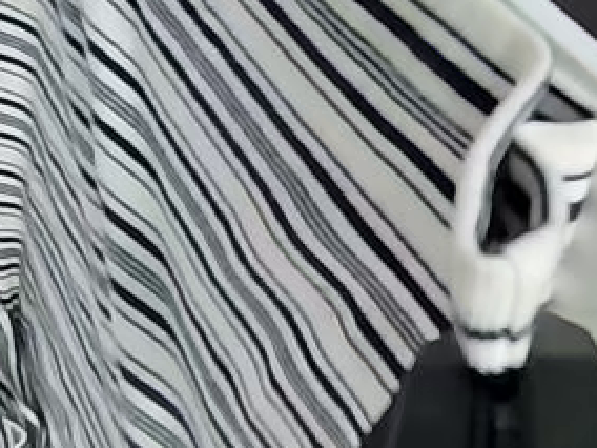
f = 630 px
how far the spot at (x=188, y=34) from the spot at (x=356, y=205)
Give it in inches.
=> Somewhere around 3.0 in.
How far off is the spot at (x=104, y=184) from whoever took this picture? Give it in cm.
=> I'd say 22.9 cm.
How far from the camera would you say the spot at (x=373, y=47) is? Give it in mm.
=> Somewhere near 120 mm.
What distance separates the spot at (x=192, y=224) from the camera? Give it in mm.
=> Around 185 mm.
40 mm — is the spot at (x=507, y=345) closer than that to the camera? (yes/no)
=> No
